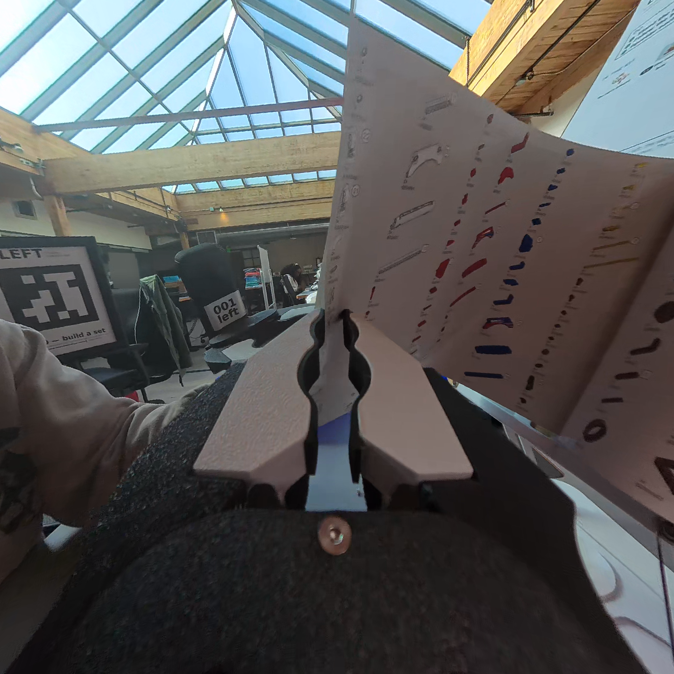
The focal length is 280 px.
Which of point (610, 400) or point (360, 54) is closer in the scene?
point (360, 54)

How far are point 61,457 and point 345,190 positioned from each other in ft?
1.503

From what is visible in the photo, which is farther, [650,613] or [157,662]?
[650,613]

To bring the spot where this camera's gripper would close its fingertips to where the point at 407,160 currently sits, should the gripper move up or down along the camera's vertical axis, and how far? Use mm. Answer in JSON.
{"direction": "up", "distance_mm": 63}

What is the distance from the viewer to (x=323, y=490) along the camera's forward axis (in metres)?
0.401

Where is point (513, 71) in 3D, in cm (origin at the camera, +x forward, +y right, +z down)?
(361.4, 225.9, -339.4)

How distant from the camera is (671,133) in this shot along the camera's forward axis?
207 mm

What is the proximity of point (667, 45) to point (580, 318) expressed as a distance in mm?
267

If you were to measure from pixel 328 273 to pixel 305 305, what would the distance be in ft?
0.512

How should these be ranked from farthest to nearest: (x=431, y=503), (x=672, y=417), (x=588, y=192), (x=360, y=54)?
(x=588, y=192)
(x=672, y=417)
(x=360, y=54)
(x=431, y=503)

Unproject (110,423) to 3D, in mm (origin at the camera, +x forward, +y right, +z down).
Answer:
(381, -306, 116)

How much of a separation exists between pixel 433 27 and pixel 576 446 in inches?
254.21

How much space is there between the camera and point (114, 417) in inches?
15.30

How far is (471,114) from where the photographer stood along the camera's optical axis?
0.132 meters

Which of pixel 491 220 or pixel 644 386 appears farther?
pixel 491 220

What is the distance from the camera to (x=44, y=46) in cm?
403.0

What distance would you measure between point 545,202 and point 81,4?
6.976 m

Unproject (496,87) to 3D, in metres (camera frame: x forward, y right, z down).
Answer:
(3.858, 2.172, -3.408)

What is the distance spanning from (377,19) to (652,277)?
6859 millimetres

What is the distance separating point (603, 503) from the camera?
33.4 centimetres

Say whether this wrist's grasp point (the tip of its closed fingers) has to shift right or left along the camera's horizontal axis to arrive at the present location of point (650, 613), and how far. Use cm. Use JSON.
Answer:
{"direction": "right", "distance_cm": 25.3}

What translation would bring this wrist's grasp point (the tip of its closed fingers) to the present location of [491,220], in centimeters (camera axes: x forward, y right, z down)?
(2.3, 9.6, -5.8)

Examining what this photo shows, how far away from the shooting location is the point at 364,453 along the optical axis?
72 mm

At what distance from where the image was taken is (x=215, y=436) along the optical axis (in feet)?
0.233

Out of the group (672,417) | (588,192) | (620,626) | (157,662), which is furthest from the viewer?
(620,626)

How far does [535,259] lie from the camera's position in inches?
7.78

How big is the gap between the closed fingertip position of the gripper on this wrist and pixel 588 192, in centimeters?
18.1
